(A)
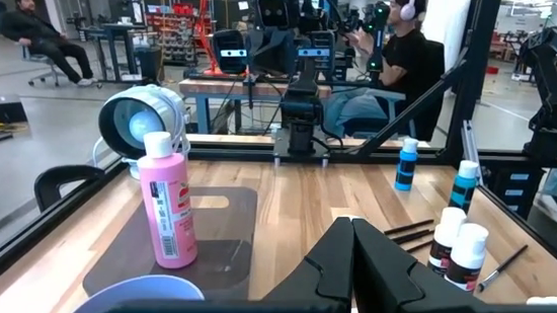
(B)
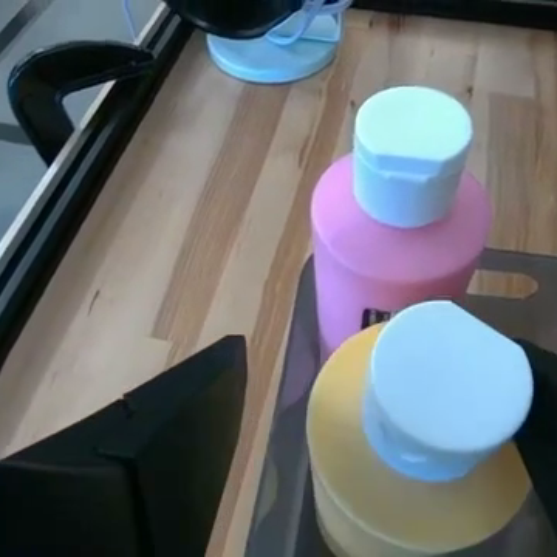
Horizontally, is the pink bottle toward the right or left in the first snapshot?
left

